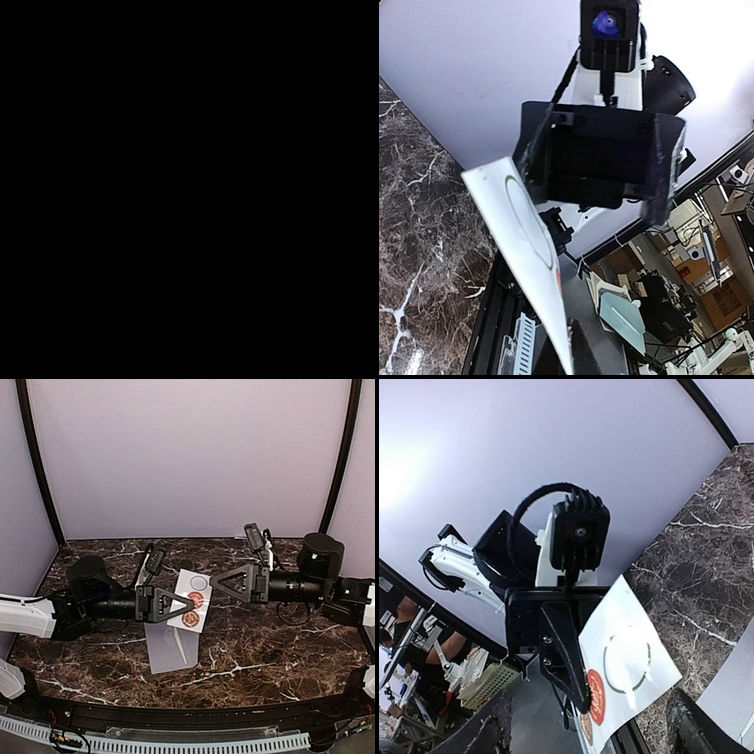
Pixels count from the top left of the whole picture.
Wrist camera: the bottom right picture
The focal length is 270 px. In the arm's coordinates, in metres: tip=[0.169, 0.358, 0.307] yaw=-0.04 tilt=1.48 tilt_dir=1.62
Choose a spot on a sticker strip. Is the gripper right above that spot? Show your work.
Sticker strip: pixel (647, 648)
Where the gripper would land: (628, 720)
Gap right in the image ≈ 0.022 m
Gap up in the image ≈ 0.024 m
Image right, in the arm's axes = (cos(yaw), sin(yaw)) = (cos(-0.04), sin(-0.04)) = (0.999, -0.040)
Image up, in the arm's axes = (-sin(yaw), cos(yaw)) = (0.040, 0.999)
Move = gap right * image right + gap up * image up = 0.022 * (0.999, -0.040) + 0.024 * (0.040, 0.999) = (0.023, 0.023) m
New position = tip + move = (0.169, 0.358) + (0.023, 0.023) = (0.192, 0.381) m
Distance to move = sqrt(0.023^2 + 0.023^2) = 0.033 m
Lined up (within 0.02 m)? 0.033 >= 0.02, so no
